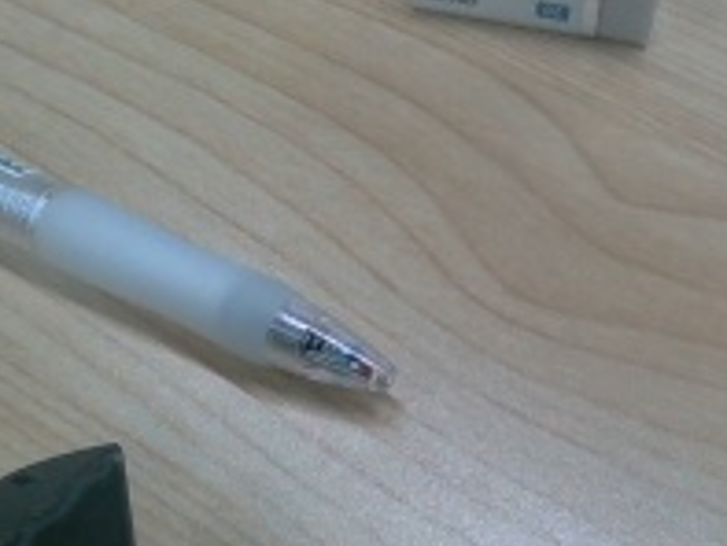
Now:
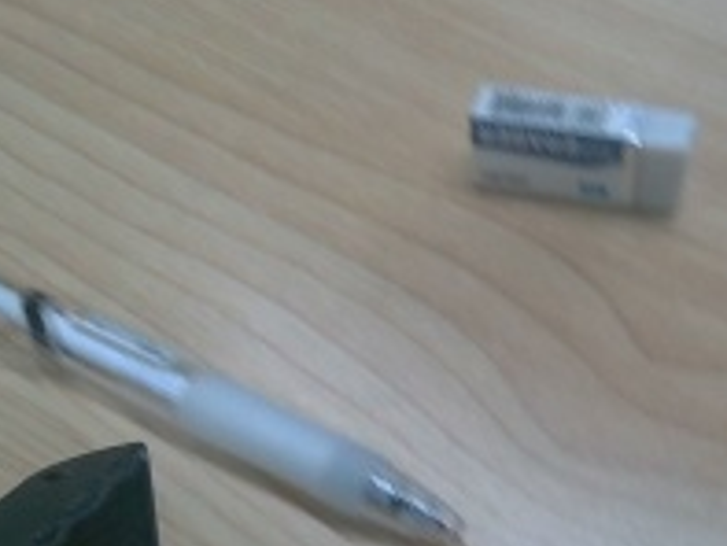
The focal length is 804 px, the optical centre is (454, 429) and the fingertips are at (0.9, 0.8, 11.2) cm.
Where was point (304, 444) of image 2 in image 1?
[196, 278]
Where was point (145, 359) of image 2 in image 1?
out of view
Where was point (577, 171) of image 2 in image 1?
out of view
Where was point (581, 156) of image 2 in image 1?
out of view
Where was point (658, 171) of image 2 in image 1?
out of view
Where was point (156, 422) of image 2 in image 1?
[13, 255]
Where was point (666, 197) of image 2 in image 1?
[636, 24]
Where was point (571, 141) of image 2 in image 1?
out of view
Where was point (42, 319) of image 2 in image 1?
out of view
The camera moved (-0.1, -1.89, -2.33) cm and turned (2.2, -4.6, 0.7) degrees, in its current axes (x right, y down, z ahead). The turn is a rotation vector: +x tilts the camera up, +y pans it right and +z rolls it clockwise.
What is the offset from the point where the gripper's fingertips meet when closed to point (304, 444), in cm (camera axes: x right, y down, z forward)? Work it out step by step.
Same point in image 1: (196, 278)
Lens distortion: small
Without the rotation = (196, 278) rotated by (-2.2, 4.6, -0.7) degrees = (265, 315)
Disparity in y = 315 − 444 = -129 px
Pixels from centre = 315 − 429 = -114 px
Depth = (focal length × move down − pixels from centre × move ahead) ÷ disparity = (804 × (-1.89) − (-114) × (-2.33)) ÷ (-129) = (-1519.56 − 265.62) ÷ (-129) = -1785.18 ÷ (-129) = 13.8 cm
Right of the camera = (x − centre x) × depth ÷ focal length = (304 − 454) × 13.8 ÷ 804 = -2.6 cm
Down from the camera = (y − centre y) × depth ÷ focal length = (444 − 429) × 13.8 ÷ 804 = 0.3 cm
From the fingertips = (right, down, depth) − fingertips = (-2.6, 0.3, 13.8) − (0.9, 0.8, 11.2) = (-3.5, -0.5, 2.6) cm
Between the fingers? no
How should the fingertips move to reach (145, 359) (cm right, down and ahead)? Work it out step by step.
Same point in image 1: out of view, so can't triangulate
Estimated depth ≈ 14.5 cm
Right of the camera = (x − centre x) × depth ÷ focal length = (145 − 454) × 14.5 ÷ 804 = -5.6 cm
Down from the camera = (y − centre y) × depth ÷ focal length = (359 − 429) × 14.5 ÷ 804 = -1.3 cm
From the fingertips = (right, down, depth) − fingertips = (-5.6, -1.3, 14.5) − (0.9, 0.8, 11.2) = (-6.5, -2.1, 3.3) cm
Between the fingers? no
